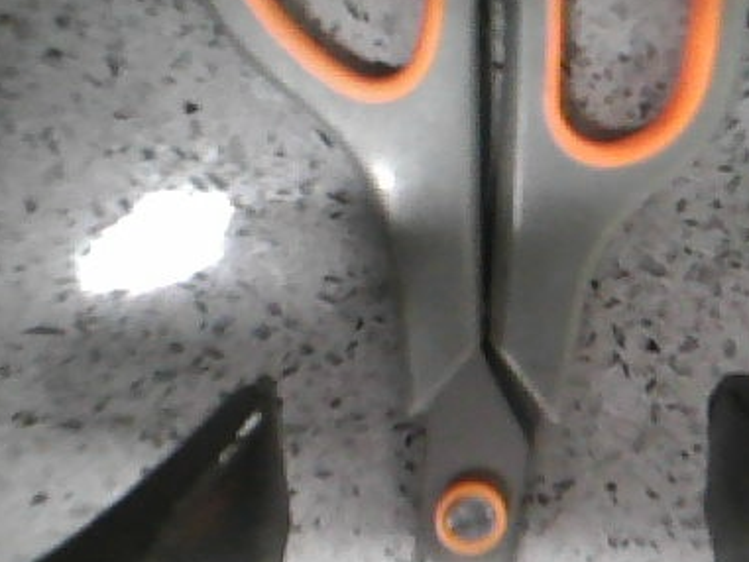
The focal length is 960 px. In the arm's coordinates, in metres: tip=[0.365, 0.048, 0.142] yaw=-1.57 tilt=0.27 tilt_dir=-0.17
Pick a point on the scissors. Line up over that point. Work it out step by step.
Scissors: at (488, 337)
Where the gripper would land: (495, 391)
Offset right in the image ≈ -0.001 m
Offset up in the image ≈ 0.008 m
Image right, in the arm's axes = (cos(yaw), sin(yaw)) = (cos(-1.57), sin(-1.57)) = (0.001, -1.000)
Image up, in the arm's axes = (-sin(yaw), cos(yaw)) = (1.000, 0.001)
Move = offset right × image right + offset up × image up = -0.001 × (0.001, -1.000) + 0.008 × (1.000, 0.001) = (0.008, 0.001) m
Goal = tip + move = (0.365, 0.048) + (0.008, 0.001) = (0.373, 0.049) m
Distance to move = √(0.008² + 0.001²) = 0.008 m
Lined up before the move (within 0.02 m)? 0.008 < 0.02, so yes
